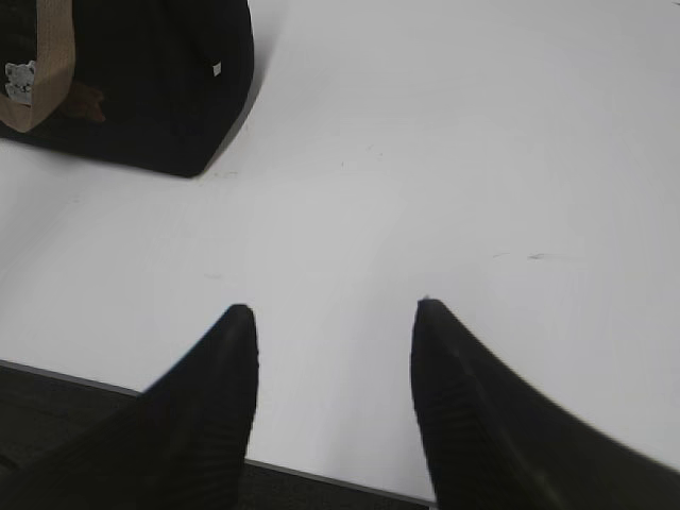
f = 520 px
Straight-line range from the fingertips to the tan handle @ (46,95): 40.0cm.
